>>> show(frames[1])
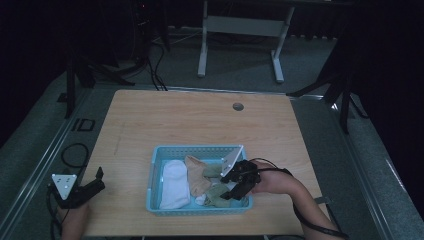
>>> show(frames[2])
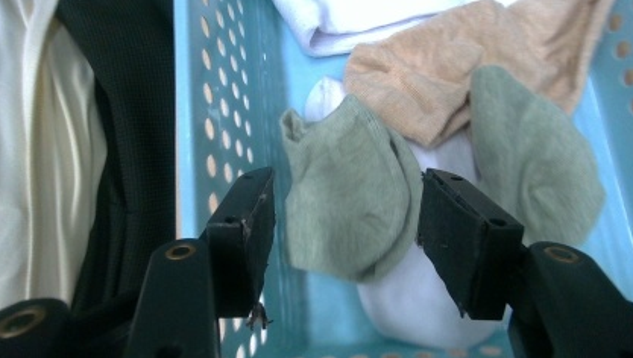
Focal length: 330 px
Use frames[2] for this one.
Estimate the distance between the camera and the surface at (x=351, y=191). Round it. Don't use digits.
Fifteen centimetres.
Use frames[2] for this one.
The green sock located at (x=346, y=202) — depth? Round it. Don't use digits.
Fifteen centimetres.
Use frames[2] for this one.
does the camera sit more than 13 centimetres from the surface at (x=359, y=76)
Yes.
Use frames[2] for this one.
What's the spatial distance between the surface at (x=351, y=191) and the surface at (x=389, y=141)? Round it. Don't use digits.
Three centimetres.
